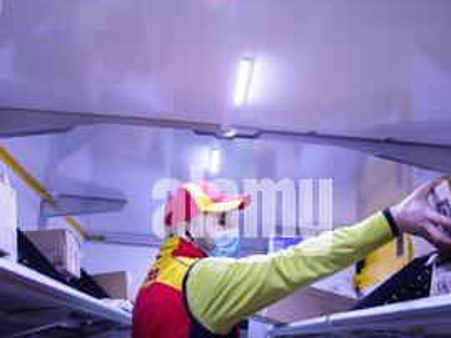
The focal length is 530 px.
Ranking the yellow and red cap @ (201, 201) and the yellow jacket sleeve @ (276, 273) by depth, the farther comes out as the yellow and red cap.
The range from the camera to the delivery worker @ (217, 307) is 1.26 m.
